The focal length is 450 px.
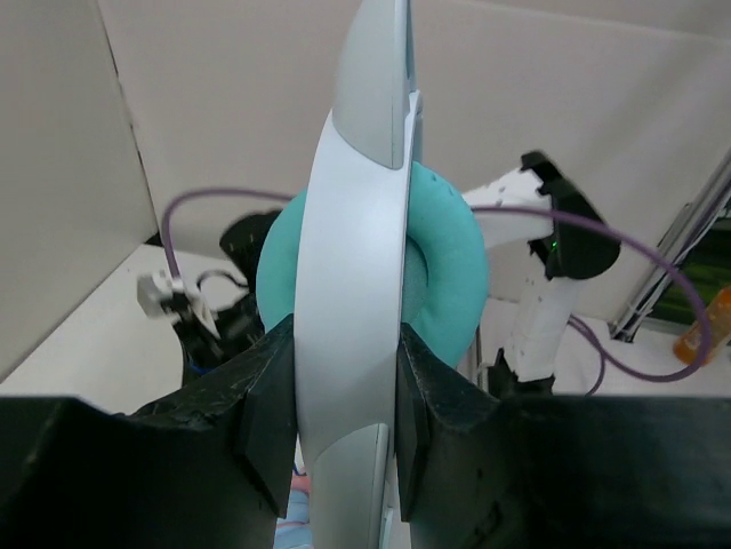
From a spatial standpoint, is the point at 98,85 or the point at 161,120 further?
the point at 161,120

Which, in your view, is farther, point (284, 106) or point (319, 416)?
point (284, 106)

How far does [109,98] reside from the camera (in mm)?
784

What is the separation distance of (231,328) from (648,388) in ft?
2.548

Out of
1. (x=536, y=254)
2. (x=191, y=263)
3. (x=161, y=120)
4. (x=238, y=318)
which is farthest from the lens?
(x=191, y=263)

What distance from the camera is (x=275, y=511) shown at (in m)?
0.107

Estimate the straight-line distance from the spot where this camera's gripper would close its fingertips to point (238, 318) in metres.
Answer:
0.329

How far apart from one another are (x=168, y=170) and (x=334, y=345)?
3.002 feet

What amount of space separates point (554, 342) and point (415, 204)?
1.692 feet

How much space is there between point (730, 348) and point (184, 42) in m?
1.180

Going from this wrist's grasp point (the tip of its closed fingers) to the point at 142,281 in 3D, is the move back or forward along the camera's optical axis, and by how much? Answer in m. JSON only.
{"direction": "forward", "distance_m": 0.255}

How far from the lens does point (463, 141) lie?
0.758 m

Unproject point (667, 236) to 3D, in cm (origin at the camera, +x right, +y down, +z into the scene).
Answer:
(54.1, -7.6, 79.5)

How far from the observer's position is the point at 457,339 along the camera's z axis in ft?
0.480

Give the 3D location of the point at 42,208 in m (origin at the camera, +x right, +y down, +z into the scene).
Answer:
(-0.509, -0.110, 0.699)

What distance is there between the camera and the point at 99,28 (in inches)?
28.70

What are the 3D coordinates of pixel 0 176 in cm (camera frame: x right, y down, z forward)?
(-50.7, -14.1, 61.7)

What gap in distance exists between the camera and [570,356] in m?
0.866

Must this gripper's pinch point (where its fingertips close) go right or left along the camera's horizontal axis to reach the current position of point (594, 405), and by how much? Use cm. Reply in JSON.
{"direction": "right", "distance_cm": 2.4}

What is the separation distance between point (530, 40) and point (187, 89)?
1.876ft

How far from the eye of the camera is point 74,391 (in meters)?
0.697

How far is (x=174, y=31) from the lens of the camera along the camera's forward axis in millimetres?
726

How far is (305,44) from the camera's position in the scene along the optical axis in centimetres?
70.5

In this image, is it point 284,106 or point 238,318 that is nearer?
point 238,318

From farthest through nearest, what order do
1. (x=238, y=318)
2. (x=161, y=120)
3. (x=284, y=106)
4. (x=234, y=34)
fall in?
(x=161, y=120), (x=284, y=106), (x=234, y=34), (x=238, y=318)

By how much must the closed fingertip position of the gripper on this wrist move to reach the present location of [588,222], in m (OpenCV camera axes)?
(0.222, -0.071, 0.281)

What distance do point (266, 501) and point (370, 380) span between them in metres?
0.037
